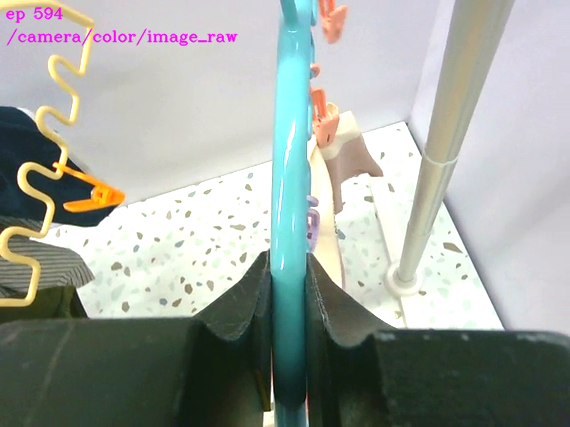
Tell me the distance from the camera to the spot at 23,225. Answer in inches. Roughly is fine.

17

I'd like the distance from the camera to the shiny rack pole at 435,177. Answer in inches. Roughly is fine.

9

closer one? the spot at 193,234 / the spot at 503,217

spot at 503,217

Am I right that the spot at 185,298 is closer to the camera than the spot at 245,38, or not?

No.

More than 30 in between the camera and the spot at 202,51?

No.

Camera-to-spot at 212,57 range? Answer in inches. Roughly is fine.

18

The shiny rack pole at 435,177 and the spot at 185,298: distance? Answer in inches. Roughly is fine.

20

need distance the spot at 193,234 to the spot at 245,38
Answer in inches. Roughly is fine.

14

